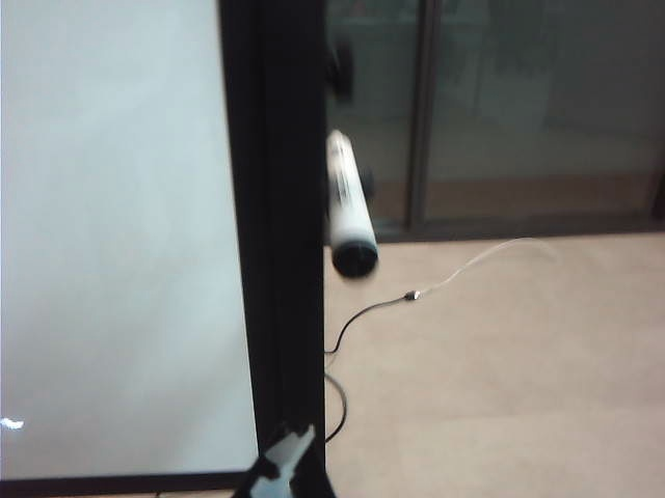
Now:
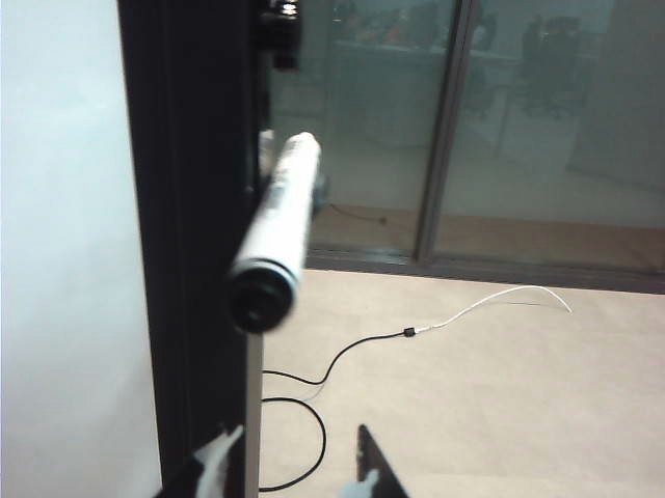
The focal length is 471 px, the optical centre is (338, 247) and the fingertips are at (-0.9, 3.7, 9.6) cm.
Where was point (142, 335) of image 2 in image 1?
[239, 308]
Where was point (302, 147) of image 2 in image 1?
[344, 147]
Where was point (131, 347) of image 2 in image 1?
[229, 319]
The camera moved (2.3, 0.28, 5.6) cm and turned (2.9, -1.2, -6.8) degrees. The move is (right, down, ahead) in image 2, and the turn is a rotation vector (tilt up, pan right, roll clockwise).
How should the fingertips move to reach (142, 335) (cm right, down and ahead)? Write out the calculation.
In image 1: (239, 308)
Lens distortion: small
Corrected for the turn = (239, 308) rotated by (-2.9, 1.2, 6.8) degrees = (241, 320)
Parallax in x = 241 − 142 = 99 px
Pixels from centre = 241 − 338 = -97 px
Depth = (focal length × move right − pixels from centre × move ahead) ÷ parallax = (471 × 2.3 − (-97) × 5.6) ÷ 99 = (1083.3 − (-543.2)) ÷ 99 = 1626.5 ÷ 99 = 16.4 cm
Right of the camera = (x − centre x) × depth ÷ focal length = (142 − 338) × 16.4 ÷ 471 = -6.8 cm
Down from the camera = (y − centre y) × depth ÷ focal length = (335 − 247) × 16.4 ÷ 471 = 3.1 cm
Offset = (right, down, depth) − fingertips = (-6.8, 3.1, 16.4) − (-0.9, 3.7, 9.6) = (-5.9, -0.6, 6.8) cm
Is that point where the fingertips would close? no
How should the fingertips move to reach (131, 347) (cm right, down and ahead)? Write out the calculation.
In image 1: (229, 319)
Lens distortion: small
Corrected for the turn = (229, 319) rotated by (-2.9, 1.2, 6.8) degrees = (229, 330)
Parallax in x = 229 − 131 = 98 px
Pixels from centre = 229 − 338 = -109 px
Depth = (focal length × move right − pixels from centre × move ahead) ÷ parallax = (471 × 2.3 − (-109) × 5.6) ÷ 98 = (1083.3 − (-610.4)) ÷ 98 = 1693.7 ÷ 98 = 17.3 cm
Right of the camera = (x − centre x) × depth ÷ focal length = (131 − 338) × 17.3 ÷ 471 = -7.6 cm
Down from the camera = (y − centre y) × depth ÷ focal length = (347 − 247) × 17.3 ÷ 471 = 3.7 cm
Offset = (right, down, depth) − fingertips = (-7.6, 3.7, 17.3) − (-0.9, 3.7, 9.6) = (-6.7, 0.0, 7.7) cm
Is that point where the fingertips would close? no
